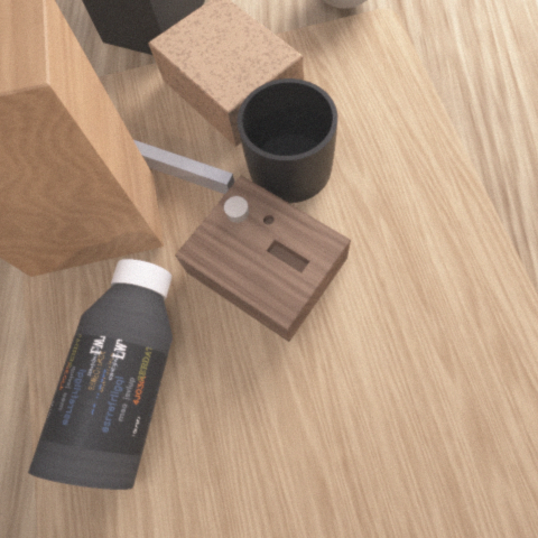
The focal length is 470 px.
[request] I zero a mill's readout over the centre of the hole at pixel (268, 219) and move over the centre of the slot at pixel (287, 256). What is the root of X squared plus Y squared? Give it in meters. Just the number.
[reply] 0.025
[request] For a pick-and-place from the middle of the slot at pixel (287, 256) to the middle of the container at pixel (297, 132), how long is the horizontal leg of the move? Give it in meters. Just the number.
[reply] 0.075
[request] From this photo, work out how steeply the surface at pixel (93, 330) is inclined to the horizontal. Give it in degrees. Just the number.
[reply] 16
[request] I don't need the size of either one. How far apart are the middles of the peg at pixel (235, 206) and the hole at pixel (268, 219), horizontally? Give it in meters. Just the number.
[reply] 0.019
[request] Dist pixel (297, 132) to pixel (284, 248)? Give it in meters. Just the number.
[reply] 0.095
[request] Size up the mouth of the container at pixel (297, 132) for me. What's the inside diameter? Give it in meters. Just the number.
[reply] 0.051
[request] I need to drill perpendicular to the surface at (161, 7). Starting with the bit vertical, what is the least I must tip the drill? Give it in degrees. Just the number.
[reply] 90
